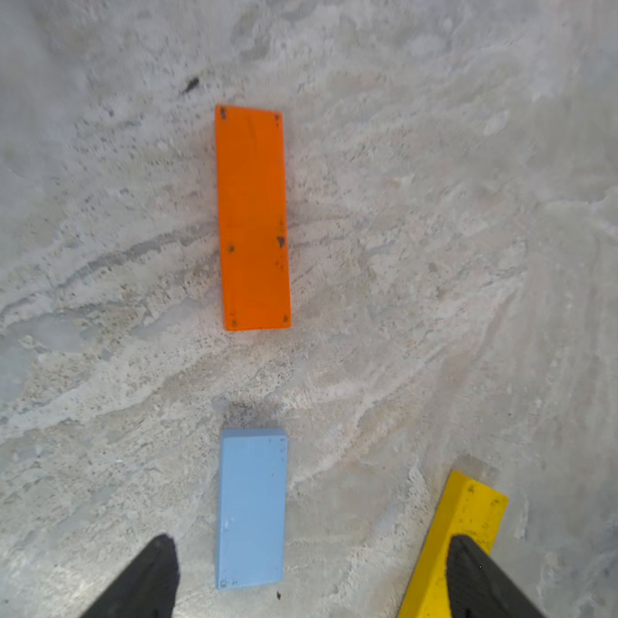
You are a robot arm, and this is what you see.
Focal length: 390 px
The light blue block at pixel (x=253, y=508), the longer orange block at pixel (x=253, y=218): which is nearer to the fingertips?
the light blue block
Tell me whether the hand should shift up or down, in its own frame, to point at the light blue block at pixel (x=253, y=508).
down
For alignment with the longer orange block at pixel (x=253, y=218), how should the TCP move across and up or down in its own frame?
2.6 cm left, 5.2 cm up
